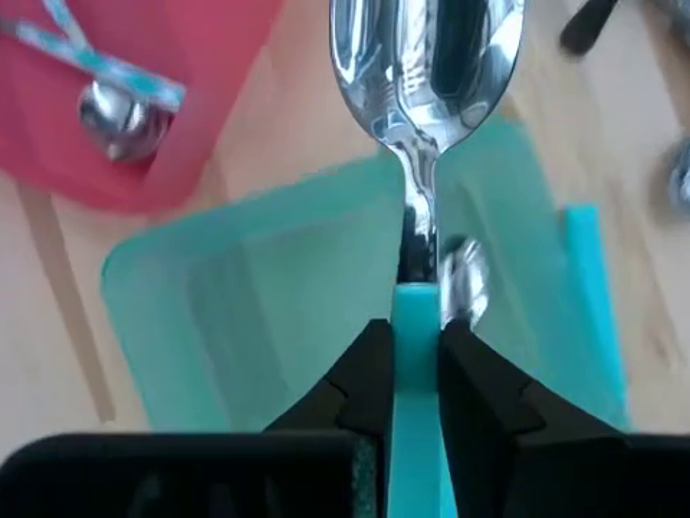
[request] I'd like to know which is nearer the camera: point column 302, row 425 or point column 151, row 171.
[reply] Point column 302, row 425.
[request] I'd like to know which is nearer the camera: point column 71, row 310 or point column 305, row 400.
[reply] Point column 305, row 400.
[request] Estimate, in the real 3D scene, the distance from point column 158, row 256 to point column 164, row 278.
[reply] 1.2 cm.
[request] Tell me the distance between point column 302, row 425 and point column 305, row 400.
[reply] 0.7 cm.
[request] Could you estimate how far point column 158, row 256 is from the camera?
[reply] 25.4 cm.
